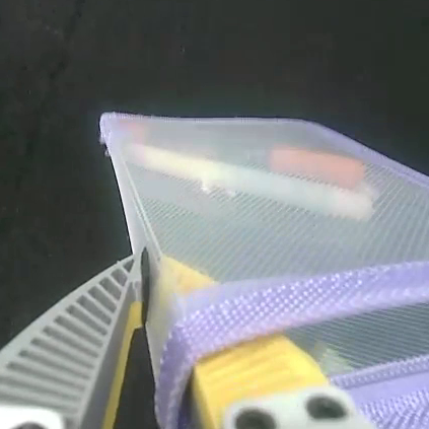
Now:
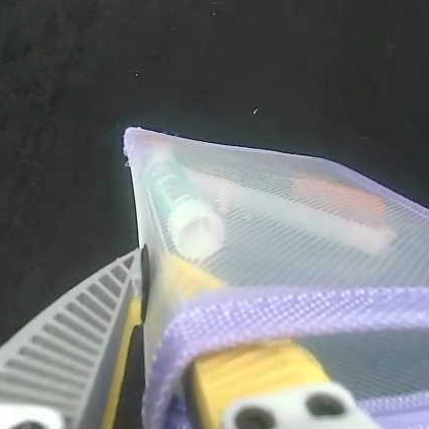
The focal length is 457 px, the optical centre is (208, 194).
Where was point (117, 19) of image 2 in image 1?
[85, 63]
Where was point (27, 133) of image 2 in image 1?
[5, 182]
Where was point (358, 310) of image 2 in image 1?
moved
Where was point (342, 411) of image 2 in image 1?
on the gripper
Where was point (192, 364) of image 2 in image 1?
moved
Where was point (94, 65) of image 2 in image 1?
[66, 110]
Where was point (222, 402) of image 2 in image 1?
on the gripper
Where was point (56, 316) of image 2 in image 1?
on the gripper
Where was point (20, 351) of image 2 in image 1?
on the gripper
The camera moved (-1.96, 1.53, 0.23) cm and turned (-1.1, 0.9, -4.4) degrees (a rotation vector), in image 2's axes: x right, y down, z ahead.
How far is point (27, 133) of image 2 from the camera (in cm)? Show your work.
Same point in image 1: (5, 182)
Lens distortion: small
Corrected for the turn = (5, 182) rotated by (1.1, -0.9, 4.4) degrees = (-2, 157)
Parallax in x = -2 - 27 = -29 px
Pixels from centre = -2 - 208 = -210 px
Depth = (focal length * move right - pixels from centre * move ahead) / parallax = (457 * (-1.96) - (-210) * 0.23) / (-29) = (-895.72 - (-48.3)) / (-29) = -847.42 / (-29) = 29.2 cm
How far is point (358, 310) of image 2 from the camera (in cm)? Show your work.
Same point in image 1: it moved, so can't triangulate
Estimated depth: about 11.1 cm
